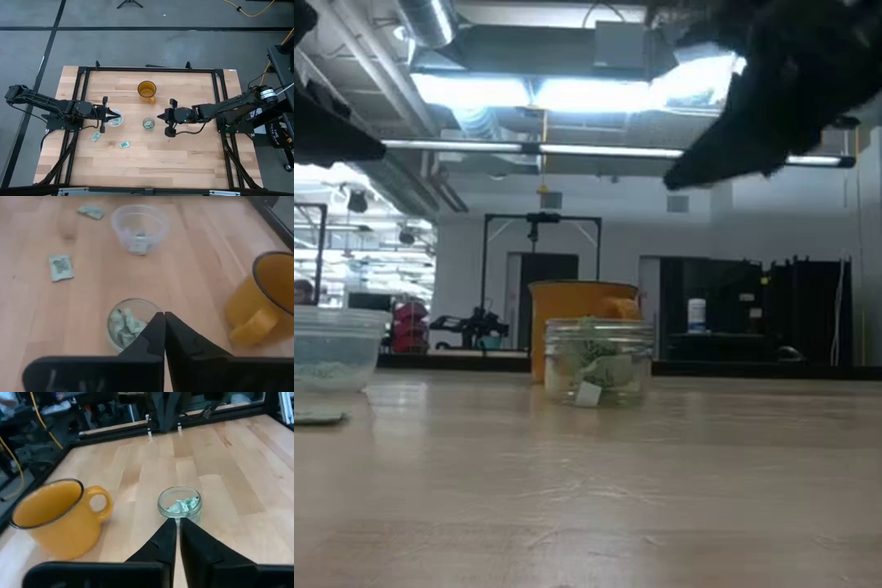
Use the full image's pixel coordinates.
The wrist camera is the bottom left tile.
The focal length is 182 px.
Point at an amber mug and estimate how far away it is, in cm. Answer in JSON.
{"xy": [60, 518], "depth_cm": 25.0}
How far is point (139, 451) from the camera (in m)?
0.593
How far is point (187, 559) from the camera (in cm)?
8.7
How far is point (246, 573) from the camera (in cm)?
3.8
